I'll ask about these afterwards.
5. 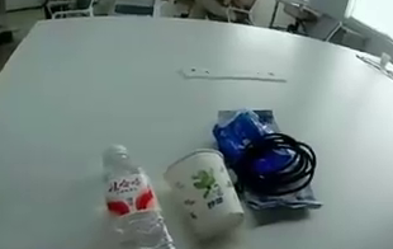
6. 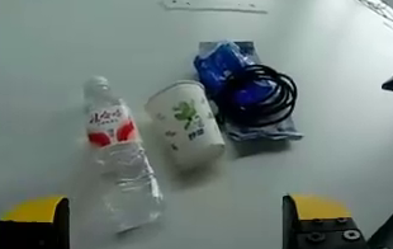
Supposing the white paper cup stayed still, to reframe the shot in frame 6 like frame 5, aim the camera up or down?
Up
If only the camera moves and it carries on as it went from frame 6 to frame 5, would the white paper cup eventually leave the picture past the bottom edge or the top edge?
The bottom edge
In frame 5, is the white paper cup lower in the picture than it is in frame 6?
Yes
